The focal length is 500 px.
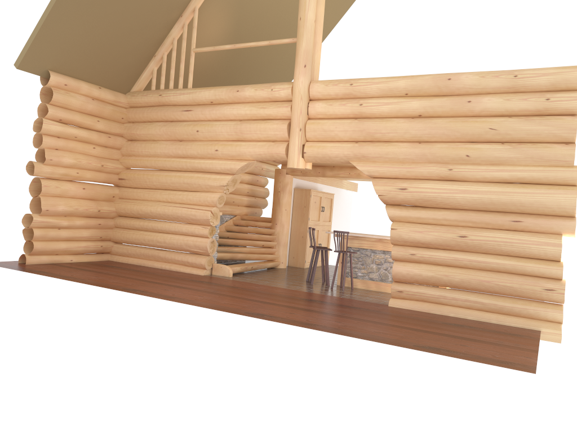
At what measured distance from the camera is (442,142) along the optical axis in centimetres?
942

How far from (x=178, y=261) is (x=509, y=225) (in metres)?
7.40

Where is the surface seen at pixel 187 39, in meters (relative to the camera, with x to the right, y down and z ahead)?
(-2.66, -4.67, 13.21)

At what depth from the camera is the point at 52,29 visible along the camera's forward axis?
10.6 meters

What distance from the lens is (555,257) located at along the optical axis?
8.37 metres

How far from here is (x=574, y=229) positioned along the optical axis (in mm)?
8311

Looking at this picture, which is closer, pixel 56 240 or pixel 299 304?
pixel 299 304

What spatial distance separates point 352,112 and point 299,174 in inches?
175

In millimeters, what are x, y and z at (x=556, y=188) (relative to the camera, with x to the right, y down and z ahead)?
(4502, -469, 8397)

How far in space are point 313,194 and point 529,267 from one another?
302 inches

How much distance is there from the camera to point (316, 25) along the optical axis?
10941 mm

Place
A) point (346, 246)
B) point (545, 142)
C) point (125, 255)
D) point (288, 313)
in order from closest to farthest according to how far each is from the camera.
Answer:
1. point (288, 313)
2. point (545, 142)
3. point (346, 246)
4. point (125, 255)

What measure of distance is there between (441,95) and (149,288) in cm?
662

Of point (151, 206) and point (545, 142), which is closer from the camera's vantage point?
point (545, 142)

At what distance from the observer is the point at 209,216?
11.7 meters

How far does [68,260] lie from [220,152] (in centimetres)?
449

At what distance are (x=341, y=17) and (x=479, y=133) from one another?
31.6 feet

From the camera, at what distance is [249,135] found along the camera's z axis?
11319mm

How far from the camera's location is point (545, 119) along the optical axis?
8536mm

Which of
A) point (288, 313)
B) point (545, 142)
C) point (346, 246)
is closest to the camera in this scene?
point (288, 313)

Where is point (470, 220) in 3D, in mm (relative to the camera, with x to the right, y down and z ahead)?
(3303, 77, 9082)

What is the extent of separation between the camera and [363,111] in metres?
10.1

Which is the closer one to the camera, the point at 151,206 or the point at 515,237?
the point at 515,237
